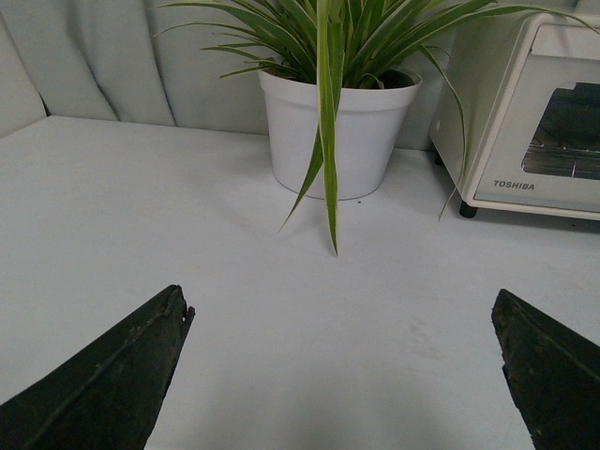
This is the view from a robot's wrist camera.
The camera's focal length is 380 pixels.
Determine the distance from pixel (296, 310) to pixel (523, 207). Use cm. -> Approximately 26 cm
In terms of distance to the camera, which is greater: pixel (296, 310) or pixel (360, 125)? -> Pixel (360, 125)
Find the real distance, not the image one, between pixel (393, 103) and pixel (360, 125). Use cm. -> Approximately 4 cm
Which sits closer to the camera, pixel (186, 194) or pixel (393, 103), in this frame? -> Pixel (393, 103)
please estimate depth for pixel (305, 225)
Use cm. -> Approximately 38 cm
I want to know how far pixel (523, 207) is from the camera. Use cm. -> Approximately 38 cm
